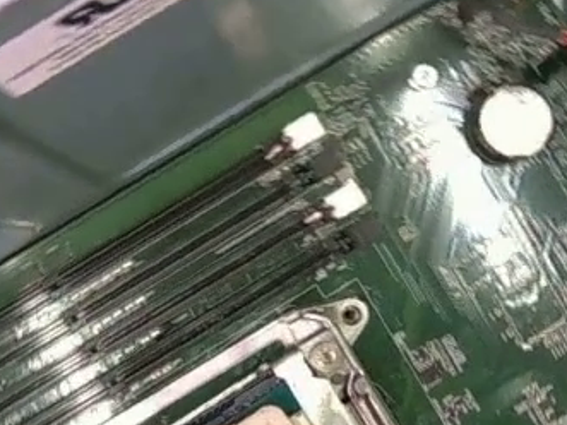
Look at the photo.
Query: Estimate the true distance between point 292,287 and point 468,151. Answer in meters. Just the number.
Result: 0.064
Query: Estimate the true distance between point 283,256 and point 362,170. Answer in meters. Just the number.
Result: 0.033
Query: Estimate the true distance between point 179,221 and point 458,29. Answer in meters. Just the number.
Result: 0.097
Query: the camera and point 179,221 more than 0.083 metres apart? True or false?
Result: true
Query: How far away from the viewer does point 362,170 sit? Answer in meters. Just the number.
Result: 0.197
Query: How far off is point 468,151 from whoever took this picture? Answer in meters. Just the number.
Result: 0.199
Query: From the viewpoint of this shot, is point 458,29 under 0.5 metres away? True or false?
Result: true
Query: Estimate depth: point 283,256. Answer in meters. Just the number.
Result: 0.191
